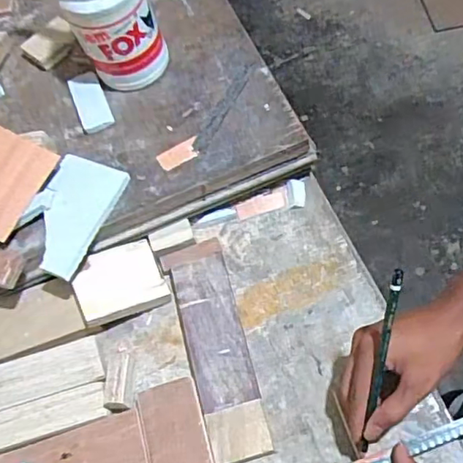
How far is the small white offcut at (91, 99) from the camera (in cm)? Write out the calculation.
Endpoints: (80, 76), (101, 130)
Real size ≈ 6.2 cm
Apparent size = √((101 - 80)² + (130 - 76)²) = 58 px
Focal length ≈ 530 px
Distance from the camera = focal length × real size / apparent size = 530 × 6.2 / 58 = 56.7 cm
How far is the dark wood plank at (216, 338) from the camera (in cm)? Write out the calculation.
Endpoints: (188, 247), (233, 407)
Real size ≈ 15.8 cm
Apparent size = √((233 - 188)² + (407 - 247)²) = 166 px
Distance from the camera = focal length × real size / apparent size = 530 × 15.8 / 166 = 50.4 cm
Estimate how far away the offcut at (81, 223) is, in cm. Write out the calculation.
Endpoints: (100, 163), (41, 269)
Real size ≈ 11.4 cm
Apparent size = √((100 - 41)² + (269 - 163)²) = 121 px
Distance from the camera = focal length × real size / apparent size = 530 × 11.4 / 121 = 49.9 cm
